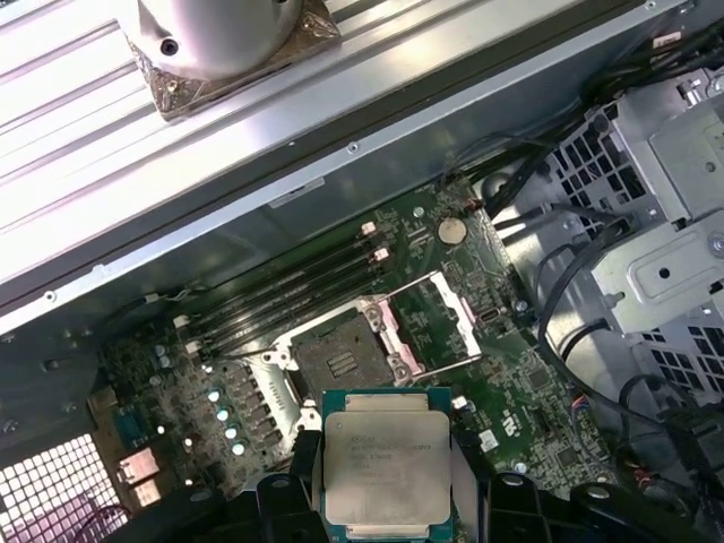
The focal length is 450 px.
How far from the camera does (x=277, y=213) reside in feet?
0.789

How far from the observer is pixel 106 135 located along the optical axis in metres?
0.363

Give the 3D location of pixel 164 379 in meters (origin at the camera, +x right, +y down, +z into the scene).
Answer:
(-0.142, 0.075, 0.326)

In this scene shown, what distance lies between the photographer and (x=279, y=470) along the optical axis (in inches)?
12.44

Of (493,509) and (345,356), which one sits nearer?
(493,509)

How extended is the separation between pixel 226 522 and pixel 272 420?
0.223m

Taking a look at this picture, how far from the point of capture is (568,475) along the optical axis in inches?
12.39

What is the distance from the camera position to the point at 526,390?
32.0cm

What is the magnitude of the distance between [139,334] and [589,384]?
335 mm

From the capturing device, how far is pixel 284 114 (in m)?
0.363

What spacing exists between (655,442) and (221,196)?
342 millimetres

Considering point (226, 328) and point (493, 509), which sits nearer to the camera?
point (493, 509)

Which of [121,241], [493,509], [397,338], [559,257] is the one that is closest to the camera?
[493,509]

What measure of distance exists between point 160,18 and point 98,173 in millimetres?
132

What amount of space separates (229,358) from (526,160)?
267mm

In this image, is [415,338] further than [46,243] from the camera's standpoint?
No

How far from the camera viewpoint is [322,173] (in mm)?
183

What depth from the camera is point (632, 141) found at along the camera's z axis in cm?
25.1

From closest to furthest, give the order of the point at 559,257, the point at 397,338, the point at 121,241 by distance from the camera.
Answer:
the point at 121,241 < the point at 397,338 < the point at 559,257

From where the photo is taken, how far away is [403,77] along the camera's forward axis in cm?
36.0

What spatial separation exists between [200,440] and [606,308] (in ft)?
0.920

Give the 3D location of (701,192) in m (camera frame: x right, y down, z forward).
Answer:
(0.190, -0.046, 0.246)

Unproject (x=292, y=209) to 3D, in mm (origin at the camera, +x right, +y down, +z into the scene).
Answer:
(-37, -37, 248)
